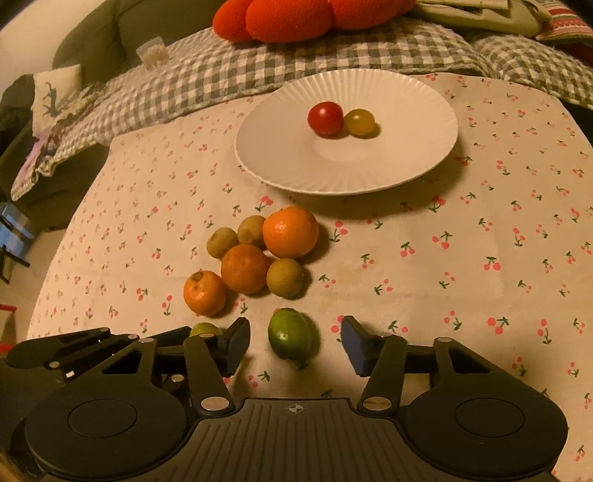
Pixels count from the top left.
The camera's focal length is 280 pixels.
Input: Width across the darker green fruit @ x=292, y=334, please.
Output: 1.1 inches.
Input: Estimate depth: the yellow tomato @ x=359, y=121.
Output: 9.7 inches.
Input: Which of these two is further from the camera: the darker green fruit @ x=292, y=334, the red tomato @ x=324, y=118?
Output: The red tomato.
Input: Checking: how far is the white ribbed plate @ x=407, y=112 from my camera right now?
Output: 9.5 inches.
